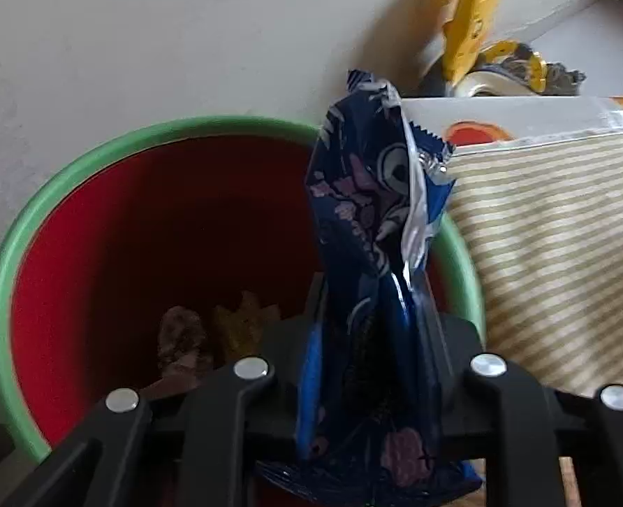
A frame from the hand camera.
<question>Give the pixel coordinates of the dark blue snack wrapper.</question>
<answer>(375, 256)</answer>
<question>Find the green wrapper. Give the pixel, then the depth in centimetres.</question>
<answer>no green wrapper visible</answer>
<question>Quick one: depth of pixel (602, 170)? Measure in centimetres.</question>
<answer>30.1</answer>
